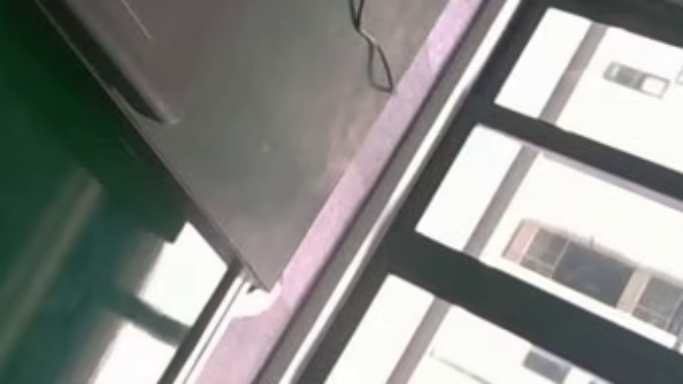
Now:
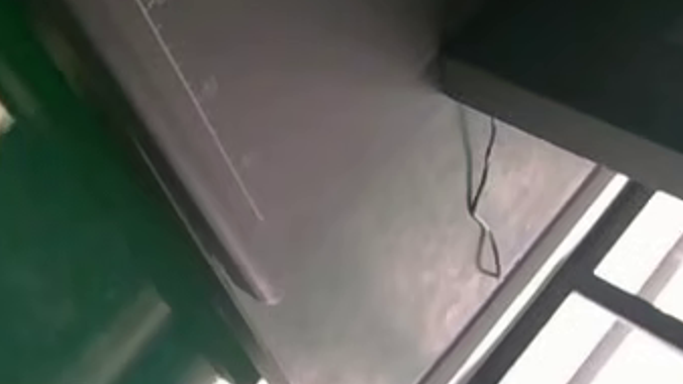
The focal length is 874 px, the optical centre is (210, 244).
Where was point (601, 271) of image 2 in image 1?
[501, 100]
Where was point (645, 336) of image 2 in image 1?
[550, 157]
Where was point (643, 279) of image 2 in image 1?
[543, 103]
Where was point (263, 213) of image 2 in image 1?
[151, 30]
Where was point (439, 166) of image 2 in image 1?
out of view
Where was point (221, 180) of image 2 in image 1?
out of view
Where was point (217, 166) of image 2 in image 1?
out of view
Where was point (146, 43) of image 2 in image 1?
out of view
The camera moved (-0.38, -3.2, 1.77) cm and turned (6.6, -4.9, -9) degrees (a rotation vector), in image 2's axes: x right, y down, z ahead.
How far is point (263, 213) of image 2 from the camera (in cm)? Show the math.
Match in image 1: (151, 30)
Lens distortion: small
Without the rotation = (151, 30) rotated by (-6.6, 4.9, 9) degrees = (252, 133)
Disparity in y = 133 - 213 = -80 px
Pixels from centre = 133 - 244 = -111 px
Depth = (focal length * move down - pixels from centre * move ahead) / disparity = (874 * (-3.2) - (-111) * 1.77) / (-80) = (-2796.8 - (-196.47)) / (-80) = -2600.33 / (-80) = 32.5 cm
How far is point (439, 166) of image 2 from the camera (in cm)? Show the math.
Match in image 1: out of view, so can't triangulate
Depth by eye: about 44.6 cm
